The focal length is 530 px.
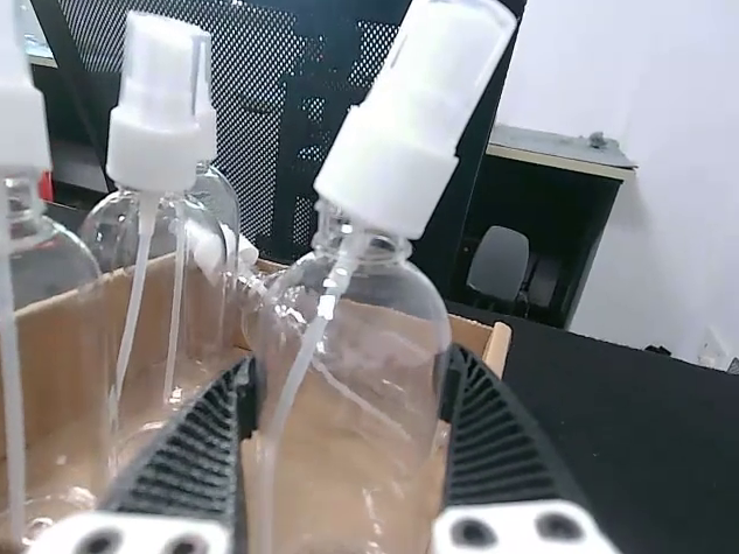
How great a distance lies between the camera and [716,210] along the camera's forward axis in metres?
1.19

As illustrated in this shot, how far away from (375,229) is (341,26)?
0.39 m

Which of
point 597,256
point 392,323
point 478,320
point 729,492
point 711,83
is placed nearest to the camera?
point 392,323

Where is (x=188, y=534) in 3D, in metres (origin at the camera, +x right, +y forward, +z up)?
(-0.025, 0.073, -0.036)

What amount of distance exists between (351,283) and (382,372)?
0.84 inches

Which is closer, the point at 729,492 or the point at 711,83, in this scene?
the point at 729,492

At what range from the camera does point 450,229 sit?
1.717ft

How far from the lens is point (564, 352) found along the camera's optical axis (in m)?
0.30

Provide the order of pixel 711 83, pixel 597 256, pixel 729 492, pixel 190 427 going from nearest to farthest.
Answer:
pixel 190 427
pixel 729 492
pixel 711 83
pixel 597 256

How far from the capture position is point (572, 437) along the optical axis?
234 mm

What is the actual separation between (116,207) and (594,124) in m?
1.52

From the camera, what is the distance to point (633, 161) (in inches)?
54.13

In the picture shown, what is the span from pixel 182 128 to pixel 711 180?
1341mm

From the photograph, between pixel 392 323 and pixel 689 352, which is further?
pixel 689 352

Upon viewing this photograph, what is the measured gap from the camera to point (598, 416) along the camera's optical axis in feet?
0.82

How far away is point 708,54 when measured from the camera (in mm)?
1225

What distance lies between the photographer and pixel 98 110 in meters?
0.54

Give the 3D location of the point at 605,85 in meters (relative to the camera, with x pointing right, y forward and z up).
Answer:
(0.624, 1.411, 0.507)

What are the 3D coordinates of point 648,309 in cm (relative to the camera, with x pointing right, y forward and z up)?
(70.0, 134.5, -8.2)

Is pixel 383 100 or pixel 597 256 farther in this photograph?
pixel 597 256

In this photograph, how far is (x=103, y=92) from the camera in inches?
21.02

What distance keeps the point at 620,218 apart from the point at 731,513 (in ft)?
4.27

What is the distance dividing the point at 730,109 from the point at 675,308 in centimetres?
46.6
